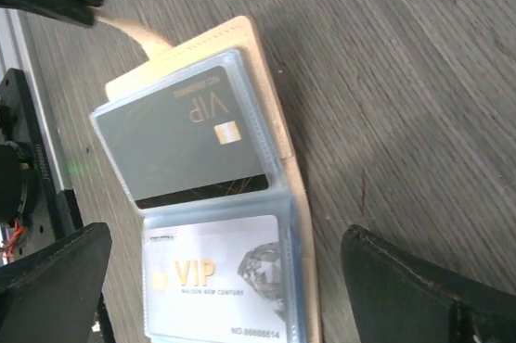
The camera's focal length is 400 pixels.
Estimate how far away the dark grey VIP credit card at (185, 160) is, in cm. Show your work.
Physical size ≈ 5.3 cm
Edges: (158, 90), (201, 200)
Size in the image = √((201 − 158)² + (200 − 90)²) = 118 px
Depth = focal length × physical size / size in the image = 400 × 5.3 / 118 = 18.0 cm
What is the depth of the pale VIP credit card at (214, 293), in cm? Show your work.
Physical size ≈ 5.4 cm
Edges: (211, 221), (217, 342)
Size in the image = √((217 − 211)² + (342 − 221)²) = 121 px
Depth = focal length × physical size / size in the image = 400 × 5.4 / 121 = 17.9 cm
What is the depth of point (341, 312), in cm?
15.7
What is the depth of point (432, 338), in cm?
8.3
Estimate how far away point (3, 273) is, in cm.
9.6
